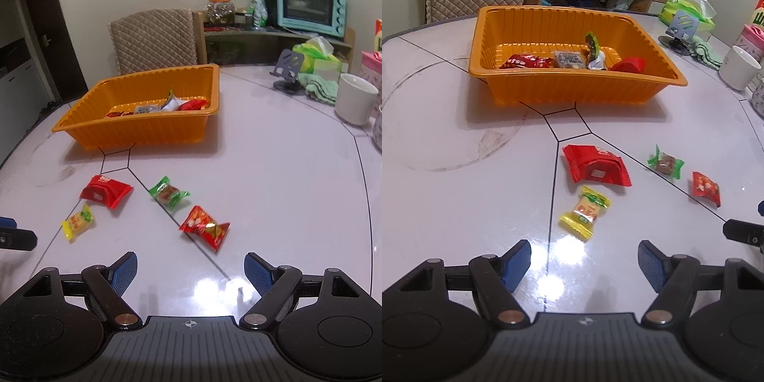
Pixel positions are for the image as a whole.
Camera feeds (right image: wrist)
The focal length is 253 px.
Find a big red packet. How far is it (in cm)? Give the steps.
Pixel: (595, 169)
Opposite edges: (566, 162), (625, 167)
Apparent size = √((625 - 566)² + (167 - 162)²) = 59 px
Physical size ≈ 6.3 cm
Depth = focal length × physical size / apparent size = 253 × 6.3 / 59 = 27.0 cm
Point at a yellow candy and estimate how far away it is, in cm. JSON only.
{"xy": [587, 213], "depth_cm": 23.1}
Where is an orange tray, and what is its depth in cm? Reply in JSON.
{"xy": [579, 88], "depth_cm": 29.2}
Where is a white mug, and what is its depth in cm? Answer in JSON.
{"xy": [739, 67], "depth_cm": 44.5}
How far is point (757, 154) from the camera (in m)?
0.385
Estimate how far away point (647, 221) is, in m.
0.259
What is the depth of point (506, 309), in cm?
6.2
